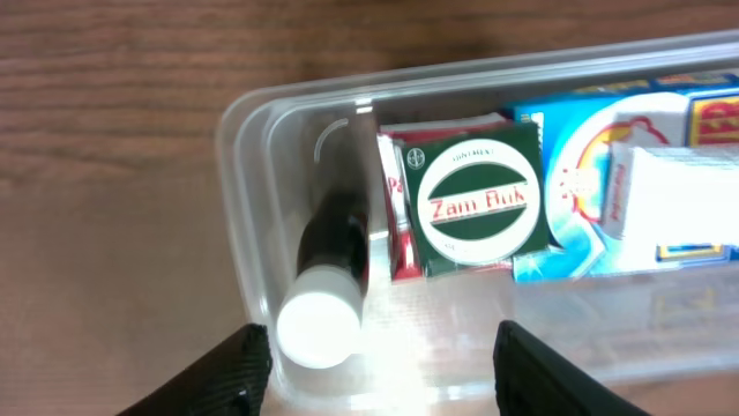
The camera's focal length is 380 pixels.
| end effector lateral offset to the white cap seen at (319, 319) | Left by 18mm. |
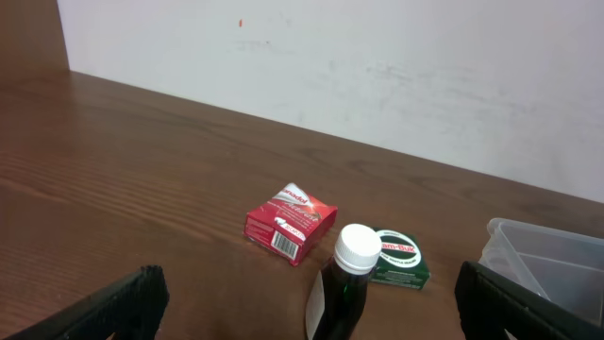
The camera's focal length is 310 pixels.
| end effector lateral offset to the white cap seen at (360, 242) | Right by 37mm. |
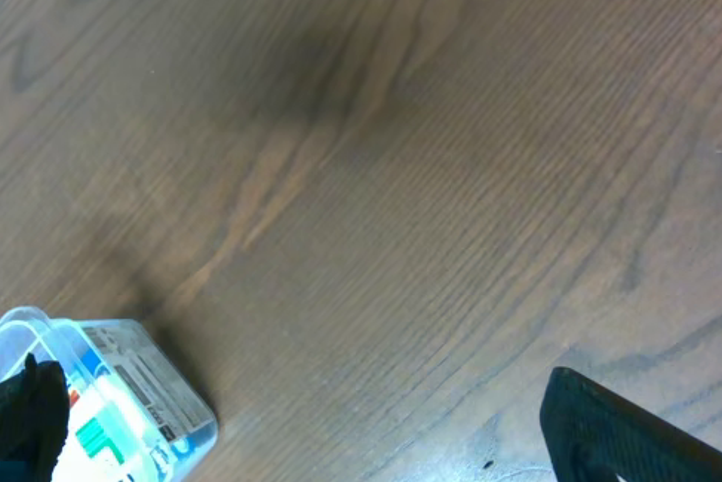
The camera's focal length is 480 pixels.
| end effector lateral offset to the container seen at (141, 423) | Left by 93mm. |
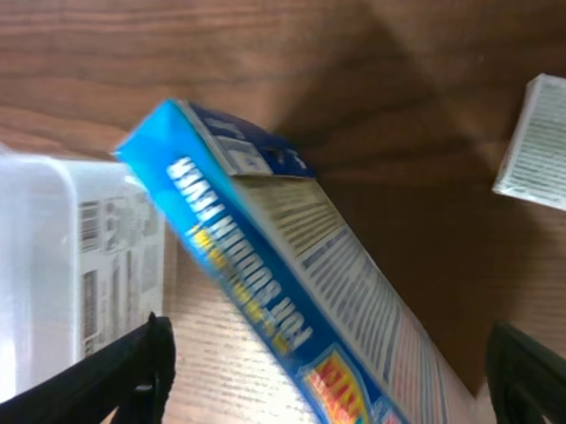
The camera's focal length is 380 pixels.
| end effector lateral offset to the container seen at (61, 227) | Left by 111mm. |
